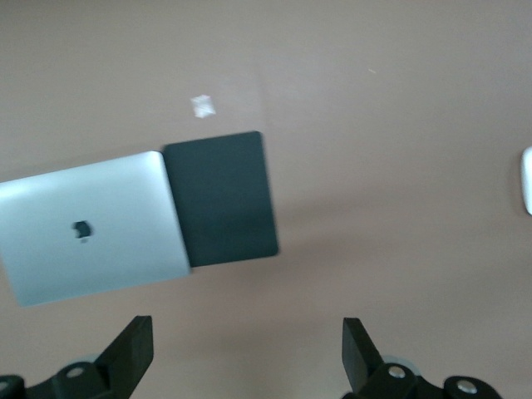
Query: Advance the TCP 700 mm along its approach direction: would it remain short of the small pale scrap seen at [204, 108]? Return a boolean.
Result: false
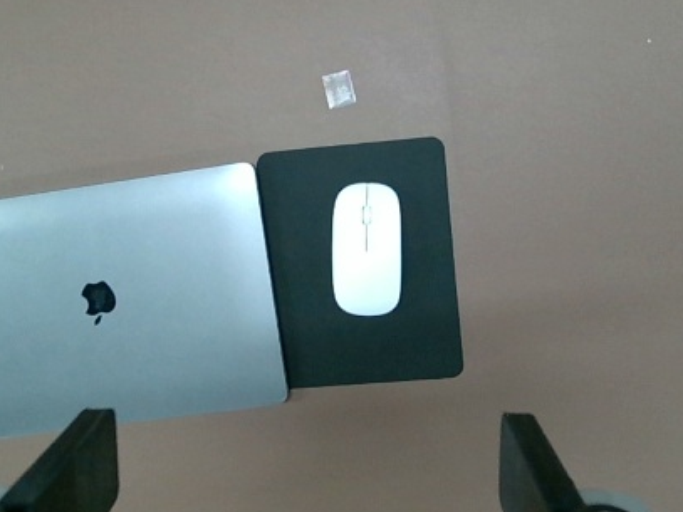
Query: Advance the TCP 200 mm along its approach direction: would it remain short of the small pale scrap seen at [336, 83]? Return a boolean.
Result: true
